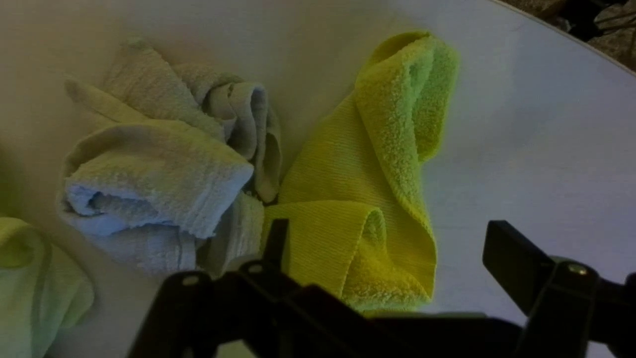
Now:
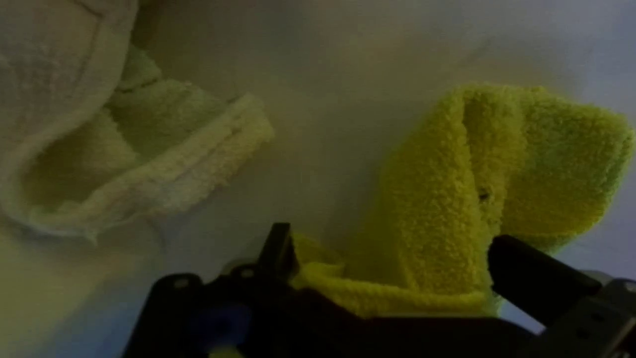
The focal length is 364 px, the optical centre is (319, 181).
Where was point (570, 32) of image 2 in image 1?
[466, 146]
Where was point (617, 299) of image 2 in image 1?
on the gripper
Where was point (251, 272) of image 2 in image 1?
on the gripper
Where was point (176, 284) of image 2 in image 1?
on the gripper
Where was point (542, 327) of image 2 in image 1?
on the gripper
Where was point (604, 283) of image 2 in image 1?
on the gripper
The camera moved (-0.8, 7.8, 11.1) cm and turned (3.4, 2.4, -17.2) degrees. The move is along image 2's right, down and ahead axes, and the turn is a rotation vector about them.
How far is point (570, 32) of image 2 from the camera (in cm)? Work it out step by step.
Match in image 1: (466, 146)
Lens distortion: small
Corrected for the turn = (466, 146) rotated by (-3.4, -2.4, 17.2) degrees = (449, 210)
Disparity in y = 210 − 32 = 178 px
Pixels from centre = 210 − 181 = 29 px
Depth = (focal length × move down − pixels from centre × move ahead) ÷ disparity = (364 × 7.8 − 29 × 11.1) ÷ 178 = (2839.2 − 321.9) ÷ 178 = 2517.3 ÷ 178 = 14.1 cm
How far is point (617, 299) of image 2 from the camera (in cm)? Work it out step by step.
Match in image 1: it moves with the camera, so can't triangulate
Depth ≈ 11.0 cm
